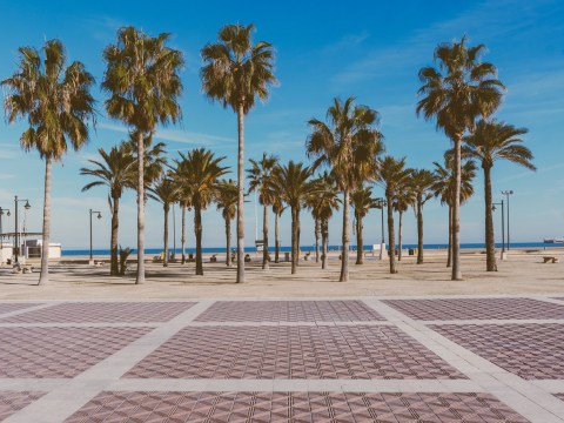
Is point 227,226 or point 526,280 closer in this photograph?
point 526,280

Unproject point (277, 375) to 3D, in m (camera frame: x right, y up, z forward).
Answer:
(-0.06, -2.40, 6.96)

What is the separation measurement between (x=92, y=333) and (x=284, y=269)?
27401 mm

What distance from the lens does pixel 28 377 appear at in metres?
7.02

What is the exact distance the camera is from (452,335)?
976 cm

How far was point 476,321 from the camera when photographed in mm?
11509

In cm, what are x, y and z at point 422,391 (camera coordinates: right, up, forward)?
(181, -233, 609)

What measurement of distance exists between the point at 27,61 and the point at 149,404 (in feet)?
74.3

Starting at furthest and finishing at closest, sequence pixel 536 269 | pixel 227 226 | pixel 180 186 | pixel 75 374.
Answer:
1. pixel 227 226
2. pixel 180 186
3. pixel 536 269
4. pixel 75 374

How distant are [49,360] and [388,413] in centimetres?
583

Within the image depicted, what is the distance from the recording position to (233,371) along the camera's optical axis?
23.5 ft

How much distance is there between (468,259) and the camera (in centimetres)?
5293

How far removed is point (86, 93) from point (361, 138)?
14709mm

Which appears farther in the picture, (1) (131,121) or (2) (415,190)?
(2) (415,190)

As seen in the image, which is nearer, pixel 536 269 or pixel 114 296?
pixel 114 296

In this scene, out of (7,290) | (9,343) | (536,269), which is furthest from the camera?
(536,269)

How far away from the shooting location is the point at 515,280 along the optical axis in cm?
2326

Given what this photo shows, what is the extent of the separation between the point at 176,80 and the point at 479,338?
67.3 ft

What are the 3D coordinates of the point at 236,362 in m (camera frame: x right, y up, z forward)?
(-0.73, -2.45, 7.73)

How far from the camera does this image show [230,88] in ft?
79.7

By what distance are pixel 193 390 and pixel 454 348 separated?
4875 mm

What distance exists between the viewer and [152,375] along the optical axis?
706 centimetres

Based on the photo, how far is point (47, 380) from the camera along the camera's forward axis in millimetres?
6877
